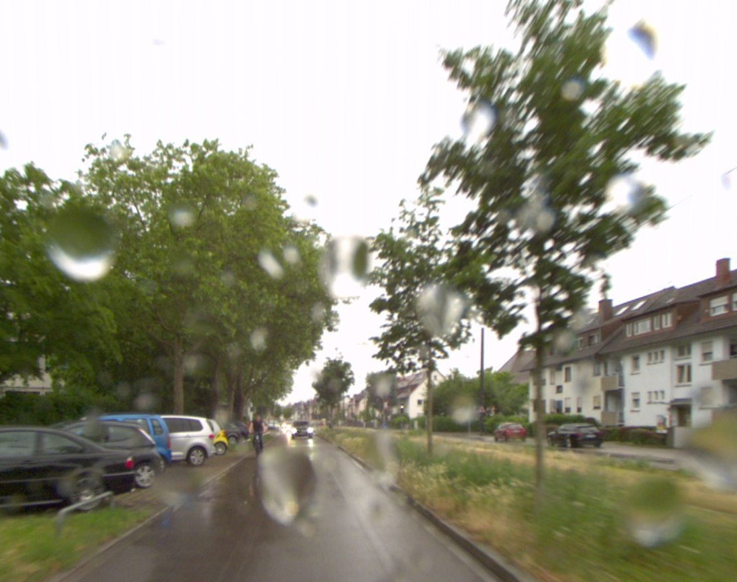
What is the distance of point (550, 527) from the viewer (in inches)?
235

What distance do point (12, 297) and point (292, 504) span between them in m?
10.2

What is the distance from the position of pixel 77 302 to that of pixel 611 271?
53.6 feet

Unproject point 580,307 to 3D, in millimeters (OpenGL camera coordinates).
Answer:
(2394, -250, -7399)

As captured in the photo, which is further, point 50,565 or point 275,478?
point 275,478

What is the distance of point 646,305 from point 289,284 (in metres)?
36.9

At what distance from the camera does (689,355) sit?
137ft

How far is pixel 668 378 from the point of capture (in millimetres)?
43024

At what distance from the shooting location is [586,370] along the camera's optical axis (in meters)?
54.3

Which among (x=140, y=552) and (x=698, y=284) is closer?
(x=140, y=552)

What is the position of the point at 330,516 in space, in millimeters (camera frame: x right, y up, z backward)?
(-638, -3645, -9290)

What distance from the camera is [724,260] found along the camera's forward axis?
4518 centimetres

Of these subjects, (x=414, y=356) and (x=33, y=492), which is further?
(x=414, y=356)

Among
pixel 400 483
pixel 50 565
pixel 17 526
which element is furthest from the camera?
pixel 400 483

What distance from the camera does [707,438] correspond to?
33.4 metres

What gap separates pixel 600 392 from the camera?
51.8 metres

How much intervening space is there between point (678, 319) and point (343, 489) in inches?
1467

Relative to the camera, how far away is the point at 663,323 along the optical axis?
150 feet

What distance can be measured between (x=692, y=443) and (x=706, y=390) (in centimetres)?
732

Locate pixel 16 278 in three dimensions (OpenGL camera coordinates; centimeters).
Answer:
(-1012, 36, -1675)

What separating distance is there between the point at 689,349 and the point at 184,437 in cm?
3560

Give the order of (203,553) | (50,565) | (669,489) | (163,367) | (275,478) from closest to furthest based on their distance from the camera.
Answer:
(50,565), (203,553), (669,489), (275,478), (163,367)

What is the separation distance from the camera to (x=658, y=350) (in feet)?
146
